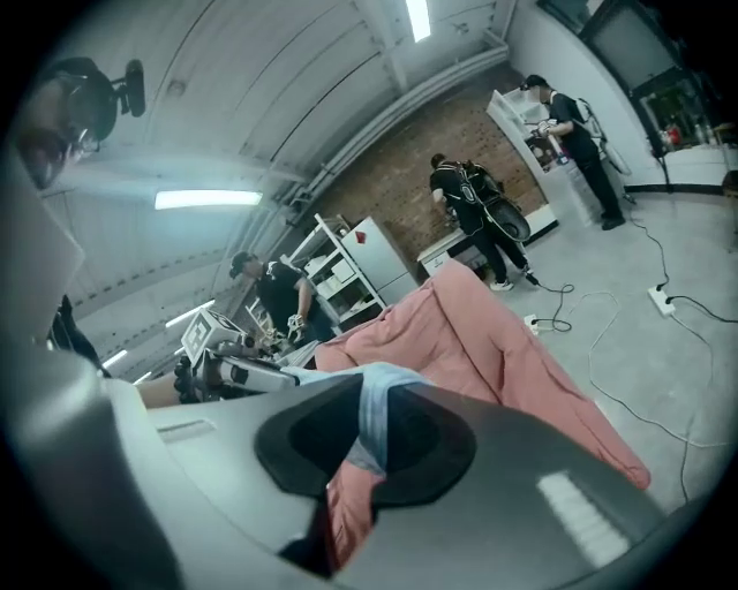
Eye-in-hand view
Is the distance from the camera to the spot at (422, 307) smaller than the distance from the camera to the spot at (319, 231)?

yes

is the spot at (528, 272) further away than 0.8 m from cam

yes

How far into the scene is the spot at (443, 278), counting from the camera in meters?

0.56 m

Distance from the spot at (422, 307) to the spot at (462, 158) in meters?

2.63 m

